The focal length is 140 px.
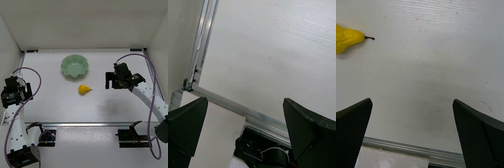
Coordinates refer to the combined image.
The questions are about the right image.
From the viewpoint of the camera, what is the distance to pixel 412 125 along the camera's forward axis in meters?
0.332

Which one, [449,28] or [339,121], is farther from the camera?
[449,28]

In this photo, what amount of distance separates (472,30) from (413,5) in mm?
123

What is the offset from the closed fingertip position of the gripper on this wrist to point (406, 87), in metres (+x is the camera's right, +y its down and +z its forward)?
(-0.022, -0.011, 0.159)

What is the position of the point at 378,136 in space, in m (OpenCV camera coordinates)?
(-0.110, 0.138, 0.354)

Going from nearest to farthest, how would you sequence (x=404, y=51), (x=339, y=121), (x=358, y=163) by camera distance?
1. (x=339, y=121)
2. (x=404, y=51)
3. (x=358, y=163)

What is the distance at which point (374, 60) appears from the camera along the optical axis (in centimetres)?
30.2

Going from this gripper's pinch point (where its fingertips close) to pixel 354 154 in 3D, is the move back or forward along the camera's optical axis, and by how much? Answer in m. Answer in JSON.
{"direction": "back", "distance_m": 0.037}

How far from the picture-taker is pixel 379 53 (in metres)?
0.296

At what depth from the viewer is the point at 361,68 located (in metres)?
0.310

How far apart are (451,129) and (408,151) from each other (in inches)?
5.21

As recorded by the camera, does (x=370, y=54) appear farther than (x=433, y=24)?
Yes

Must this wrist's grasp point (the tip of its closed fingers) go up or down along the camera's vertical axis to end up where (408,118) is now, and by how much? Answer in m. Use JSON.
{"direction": "down", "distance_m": 0.065}

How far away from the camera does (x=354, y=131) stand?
0.112 m

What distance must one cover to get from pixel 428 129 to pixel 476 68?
0.581 feet

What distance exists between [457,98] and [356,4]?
0.288m

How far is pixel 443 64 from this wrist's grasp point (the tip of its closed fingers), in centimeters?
16.0

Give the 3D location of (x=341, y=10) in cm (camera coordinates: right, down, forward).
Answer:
(-16.4, -15.3, 28.3)

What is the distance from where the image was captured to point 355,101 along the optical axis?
1.099 ft

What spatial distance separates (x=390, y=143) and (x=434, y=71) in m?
0.224

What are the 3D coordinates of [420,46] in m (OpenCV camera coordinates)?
(0.002, -0.077, 0.281)

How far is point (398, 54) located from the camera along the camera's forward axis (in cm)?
29.2

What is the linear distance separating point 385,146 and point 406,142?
0.202ft

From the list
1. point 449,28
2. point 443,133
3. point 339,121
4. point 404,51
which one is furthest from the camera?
point 443,133

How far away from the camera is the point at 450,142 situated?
0.331m

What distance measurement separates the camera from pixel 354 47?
0.299 meters

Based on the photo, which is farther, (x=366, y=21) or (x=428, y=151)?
(x=428, y=151)
